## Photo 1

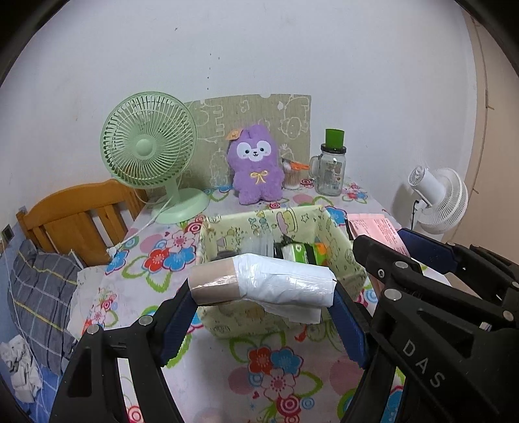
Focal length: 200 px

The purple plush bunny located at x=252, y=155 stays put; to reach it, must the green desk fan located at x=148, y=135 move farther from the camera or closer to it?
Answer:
farther
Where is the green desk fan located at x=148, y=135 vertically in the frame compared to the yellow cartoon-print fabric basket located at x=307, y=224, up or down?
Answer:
up
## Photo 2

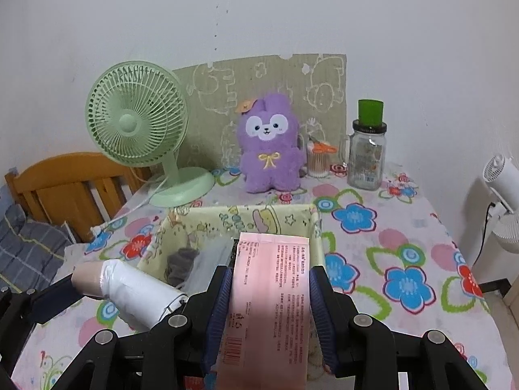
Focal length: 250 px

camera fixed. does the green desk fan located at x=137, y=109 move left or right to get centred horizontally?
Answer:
right
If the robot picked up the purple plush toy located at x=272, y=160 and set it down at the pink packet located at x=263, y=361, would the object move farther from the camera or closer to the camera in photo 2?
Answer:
closer
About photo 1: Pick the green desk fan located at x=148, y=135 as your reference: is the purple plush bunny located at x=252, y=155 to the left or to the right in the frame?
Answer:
right
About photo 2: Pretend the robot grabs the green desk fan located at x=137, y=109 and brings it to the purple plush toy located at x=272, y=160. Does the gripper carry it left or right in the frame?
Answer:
right
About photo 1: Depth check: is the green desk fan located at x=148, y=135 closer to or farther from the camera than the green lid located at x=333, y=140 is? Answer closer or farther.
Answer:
closer
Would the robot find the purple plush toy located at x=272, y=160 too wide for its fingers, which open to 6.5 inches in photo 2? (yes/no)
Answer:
No.
